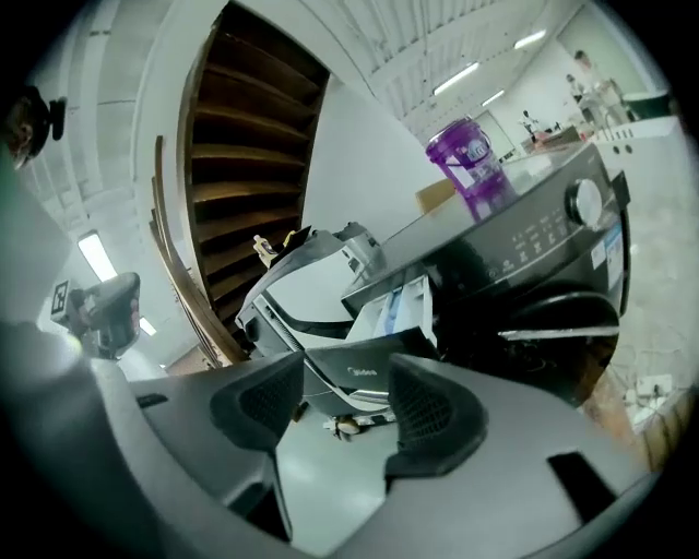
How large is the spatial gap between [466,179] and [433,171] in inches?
51.09

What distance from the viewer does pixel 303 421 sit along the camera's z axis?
1196 mm

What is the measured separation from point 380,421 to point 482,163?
119.9cm

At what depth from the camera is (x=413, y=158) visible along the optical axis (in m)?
1.276

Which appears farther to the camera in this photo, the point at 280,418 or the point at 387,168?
the point at 387,168

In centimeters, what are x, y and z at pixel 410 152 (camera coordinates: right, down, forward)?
(57.9, -114.0, 126.0)

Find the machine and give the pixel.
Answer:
(524, 251)

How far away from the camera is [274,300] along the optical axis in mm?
639

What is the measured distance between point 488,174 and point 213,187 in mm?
1465

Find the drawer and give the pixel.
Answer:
(399,311)

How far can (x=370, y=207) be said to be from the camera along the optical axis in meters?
1.595

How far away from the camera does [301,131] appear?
1381 millimetres

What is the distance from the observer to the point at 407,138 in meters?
1.217

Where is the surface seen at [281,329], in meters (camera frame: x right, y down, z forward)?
(-0.287, 0.232, 0.670)

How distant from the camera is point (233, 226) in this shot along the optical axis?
3.792 feet

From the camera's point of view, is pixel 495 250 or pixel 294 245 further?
pixel 294 245

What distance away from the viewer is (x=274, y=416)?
0.199 ft

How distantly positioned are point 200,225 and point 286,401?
1429 millimetres

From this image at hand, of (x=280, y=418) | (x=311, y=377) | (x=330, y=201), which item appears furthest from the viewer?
(x=330, y=201)
